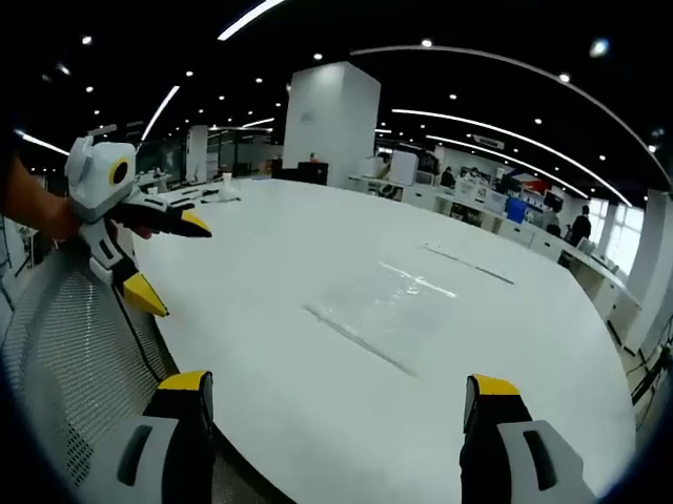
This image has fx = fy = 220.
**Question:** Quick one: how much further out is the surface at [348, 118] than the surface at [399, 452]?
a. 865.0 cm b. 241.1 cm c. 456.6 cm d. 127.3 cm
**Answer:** b

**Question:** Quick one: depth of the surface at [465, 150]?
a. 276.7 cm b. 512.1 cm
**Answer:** b

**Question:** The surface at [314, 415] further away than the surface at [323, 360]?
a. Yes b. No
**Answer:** b

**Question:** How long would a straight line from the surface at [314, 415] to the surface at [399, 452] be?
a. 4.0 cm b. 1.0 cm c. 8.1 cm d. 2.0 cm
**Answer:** c

